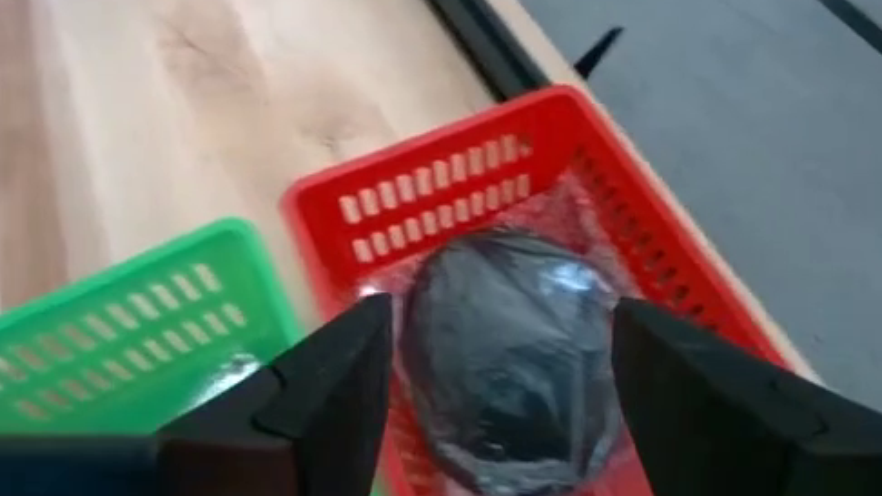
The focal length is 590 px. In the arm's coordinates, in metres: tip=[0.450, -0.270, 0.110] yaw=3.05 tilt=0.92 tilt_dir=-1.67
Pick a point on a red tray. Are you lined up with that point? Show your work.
Red tray: at (383, 206)
Going straight down, the gripper lands at: (479, 416)
Error right in the picture ≈ -0.034 m
Error up in the picture ≈ 0.074 m
Picture right, in the arm's axes = (cos(yaw), sin(yaw)) = (cos(3.05), sin(3.05)) = (-0.996, 0.091)
Picture up, in the arm's axes = (-sin(yaw), cos(yaw)) = (-0.091, -0.996)
Move = error right × picture right + error up × picture up = -0.034 × (-0.996, 0.091) + 0.074 × (-0.091, -0.996) = (0.027, -0.077) m
New position = tip + move = (0.450, -0.270) + (0.027, -0.077) = (0.477, -0.347) m
Distance to move = √(0.027² + (-0.077)²) = 0.082 m
Lined up (within 0.02 m)? 0.082 ≥ 0.02, so no
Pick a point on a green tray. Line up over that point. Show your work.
Green tray: at (109, 357)
Going straight down, the gripper lands at: (479, 416)
Error right in the picture ≈ -0.122 m
Error up in the picture ≈ 0.020 m
Picture right, in the arm's axes = (cos(yaw), sin(yaw)) = (cos(3.05), sin(3.05)) = (-0.996, 0.091)
Picture up, in the arm's axes = (-sin(yaw), cos(yaw)) = (-0.091, -0.996)
Move = error right × picture right + error up × picture up = -0.122 × (-0.996, 0.091) + 0.020 × (-0.091, -0.996) = (0.120, -0.031) m
New position = tip + move = (0.450, -0.270) + (0.120, -0.031) = (0.570, -0.301) m
Distance to move = √(0.120² + (-0.031)²) = 0.124 m
Lined up before moving (within 0.02 m)? 0.124 ≥ 0.02, so no
